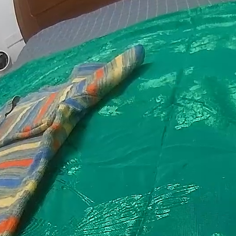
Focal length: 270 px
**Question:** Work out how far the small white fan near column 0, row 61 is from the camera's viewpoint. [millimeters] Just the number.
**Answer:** 2188

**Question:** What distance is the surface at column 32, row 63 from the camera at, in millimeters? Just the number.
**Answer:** 1235

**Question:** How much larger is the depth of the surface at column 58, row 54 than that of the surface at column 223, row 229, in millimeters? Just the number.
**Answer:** 1026

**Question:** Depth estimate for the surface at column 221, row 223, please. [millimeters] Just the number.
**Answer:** 114

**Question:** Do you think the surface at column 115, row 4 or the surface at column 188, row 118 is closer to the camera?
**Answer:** surface at column 188, row 118

